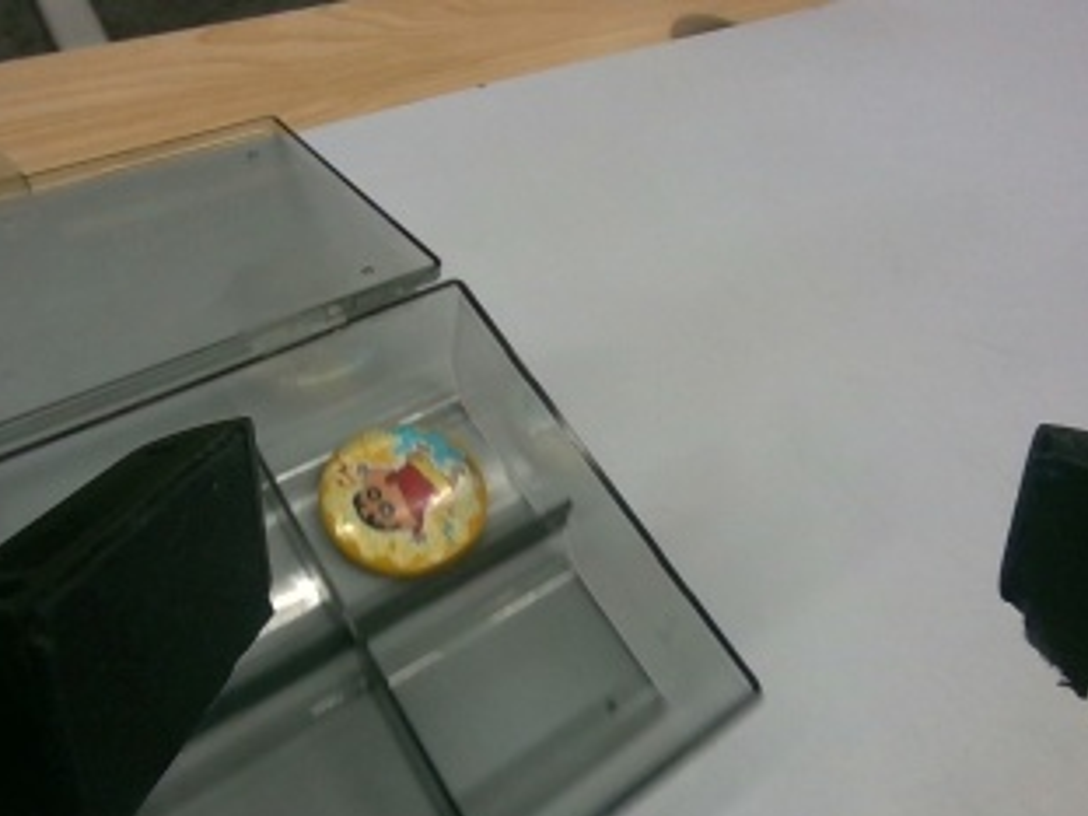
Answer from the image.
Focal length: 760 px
the round badge seen at (400, 495) physical width	0.043 meters.
